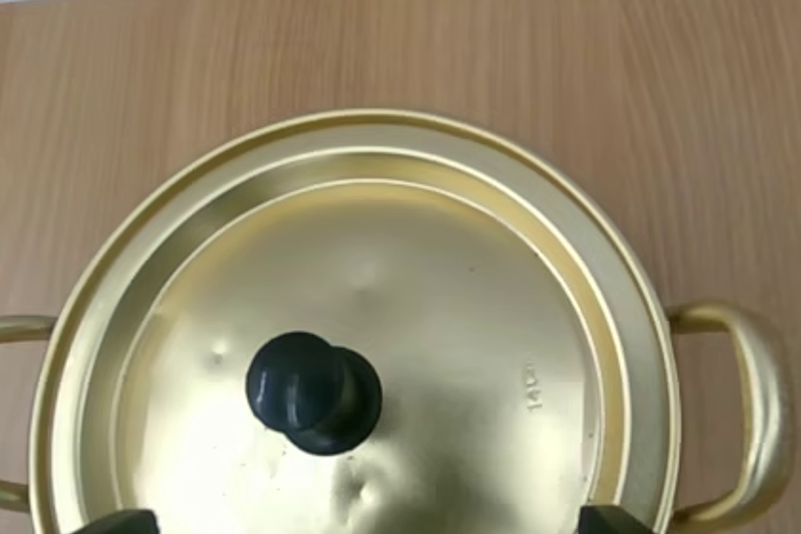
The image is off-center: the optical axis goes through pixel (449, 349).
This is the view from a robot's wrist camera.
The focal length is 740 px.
[request] What would the coordinates of the black knob be in the camera's reference frame (x forward, y left, z up), in cm?
[reply] [16.1, 2.9, -0.9]
